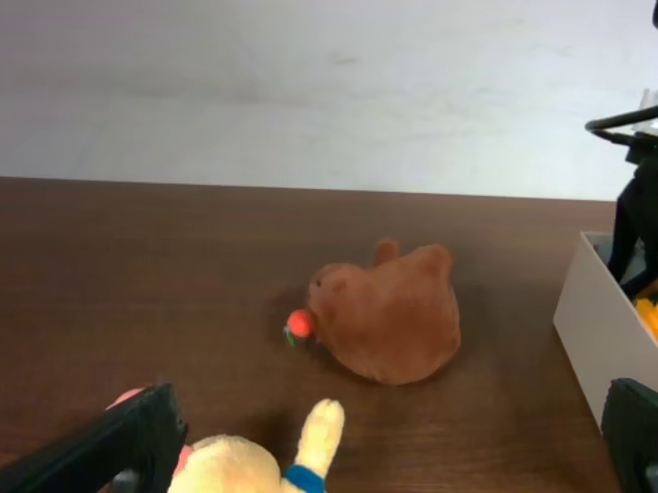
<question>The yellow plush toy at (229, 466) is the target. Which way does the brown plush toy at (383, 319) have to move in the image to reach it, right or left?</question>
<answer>Left.</answer>
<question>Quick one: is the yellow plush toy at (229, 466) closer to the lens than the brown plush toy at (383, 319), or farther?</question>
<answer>Closer.</answer>
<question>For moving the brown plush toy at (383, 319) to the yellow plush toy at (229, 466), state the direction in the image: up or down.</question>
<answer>Down.</answer>
